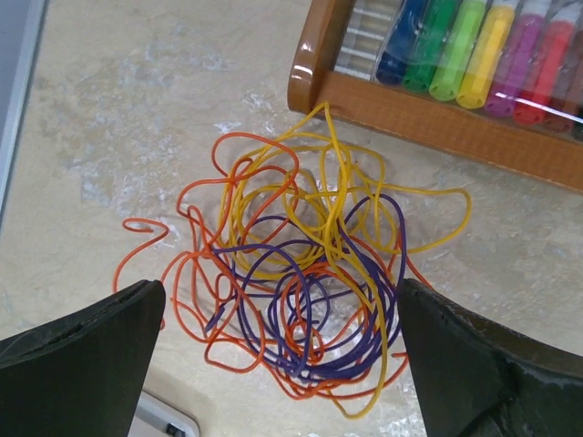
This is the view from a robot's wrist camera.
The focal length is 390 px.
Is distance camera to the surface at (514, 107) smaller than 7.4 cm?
no
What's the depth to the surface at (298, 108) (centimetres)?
Estimated at 18.9 cm.
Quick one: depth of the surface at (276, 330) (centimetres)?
Roughly 21.5 cm.
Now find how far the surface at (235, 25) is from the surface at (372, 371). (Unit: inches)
approx 8.2 in
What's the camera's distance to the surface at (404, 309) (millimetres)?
Somewhere near 139 mm.
